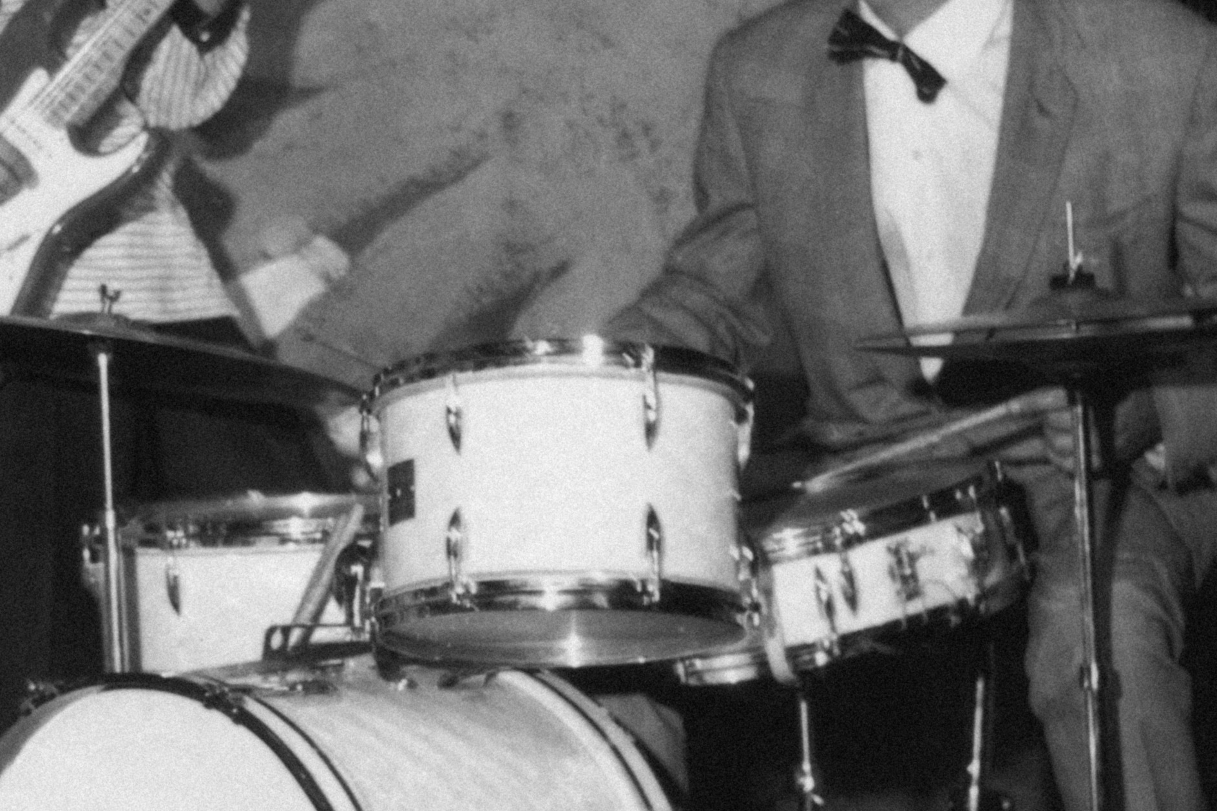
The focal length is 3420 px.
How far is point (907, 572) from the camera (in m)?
4.086
